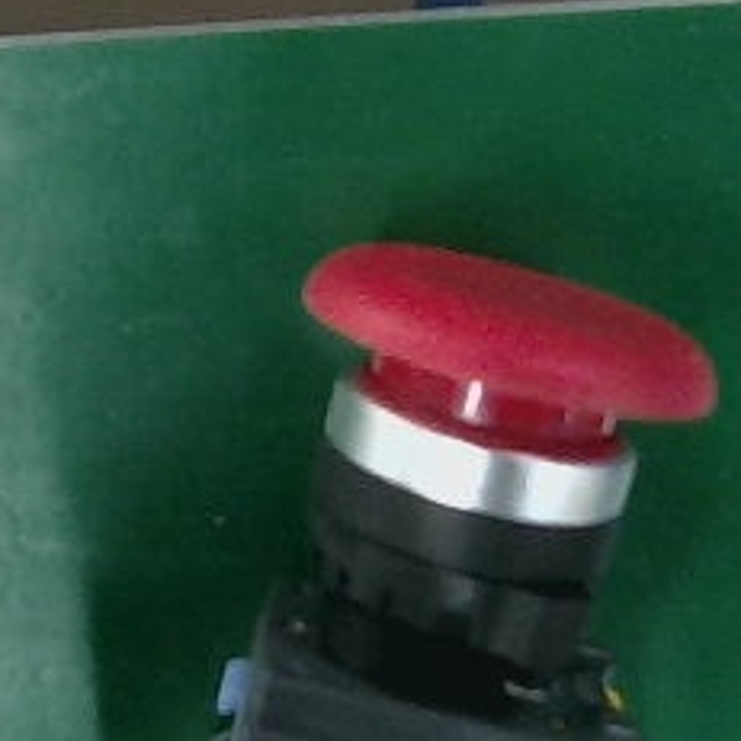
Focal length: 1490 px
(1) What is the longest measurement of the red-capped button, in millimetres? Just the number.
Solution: 43
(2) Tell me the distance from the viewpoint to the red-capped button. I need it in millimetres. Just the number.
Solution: 145
